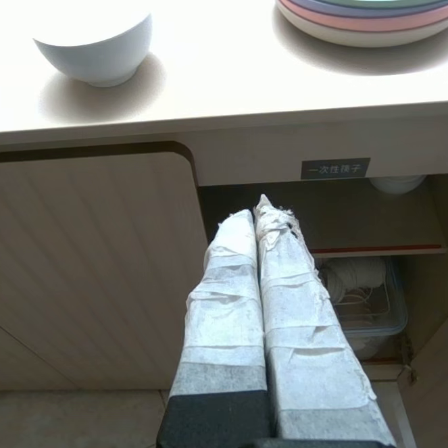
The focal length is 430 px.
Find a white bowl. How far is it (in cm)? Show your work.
Position in the image: (92, 34)
Opposite edges: (36, 43), (149, 43)
Apparent span = 149 − 36 = 113 px
True span ≈ 9.3 cm
Distance from the camera = focal length × true span / apparent span = 430 × 9.3 / 113 = 35.4 cm
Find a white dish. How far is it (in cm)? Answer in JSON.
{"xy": [348, 38], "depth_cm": 37.8}
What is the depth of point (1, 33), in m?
0.47
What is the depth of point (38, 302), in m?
0.68
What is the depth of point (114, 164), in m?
0.42
